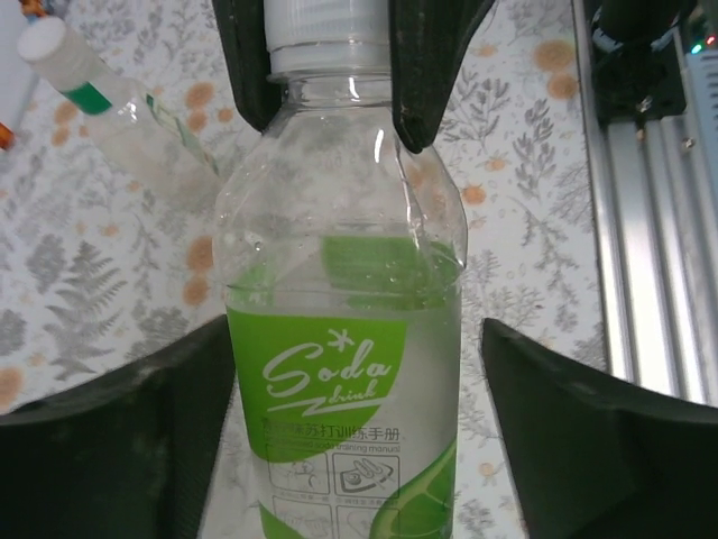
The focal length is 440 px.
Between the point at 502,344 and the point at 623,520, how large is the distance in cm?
5.8

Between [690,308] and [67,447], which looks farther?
[690,308]

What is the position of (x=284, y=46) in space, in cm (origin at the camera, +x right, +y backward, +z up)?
(-1.5, -9.2, 4.7)

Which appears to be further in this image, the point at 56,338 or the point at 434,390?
the point at 56,338

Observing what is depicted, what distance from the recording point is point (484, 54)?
45.9 centimetres

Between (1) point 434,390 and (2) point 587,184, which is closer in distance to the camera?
(1) point 434,390

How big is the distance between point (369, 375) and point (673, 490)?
5.8 centimetres

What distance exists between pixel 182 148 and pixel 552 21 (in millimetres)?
397

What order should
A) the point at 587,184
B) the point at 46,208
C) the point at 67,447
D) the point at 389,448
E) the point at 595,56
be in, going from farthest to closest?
the point at 46,208
the point at 595,56
the point at 587,184
the point at 389,448
the point at 67,447

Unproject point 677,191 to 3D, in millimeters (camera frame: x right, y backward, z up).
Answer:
(272, -367, 67)

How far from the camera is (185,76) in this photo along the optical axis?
0.555m

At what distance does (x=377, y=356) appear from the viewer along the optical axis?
10.0 cm

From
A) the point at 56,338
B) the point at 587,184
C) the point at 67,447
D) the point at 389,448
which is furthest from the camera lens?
the point at 56,338

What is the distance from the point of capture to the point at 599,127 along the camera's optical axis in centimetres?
40.2

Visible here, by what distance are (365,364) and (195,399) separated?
42 mm

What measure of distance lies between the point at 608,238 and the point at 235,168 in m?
0.375

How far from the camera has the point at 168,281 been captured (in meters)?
0.455

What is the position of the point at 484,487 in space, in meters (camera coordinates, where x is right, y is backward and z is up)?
(0.097, -0.326, -0.163)

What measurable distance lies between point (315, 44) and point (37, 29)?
0.328 metres

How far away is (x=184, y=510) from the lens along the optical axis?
0.331 feet

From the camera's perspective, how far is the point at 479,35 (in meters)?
0.469

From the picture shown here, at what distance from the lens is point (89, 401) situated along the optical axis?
74 mm

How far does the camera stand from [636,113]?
387mm
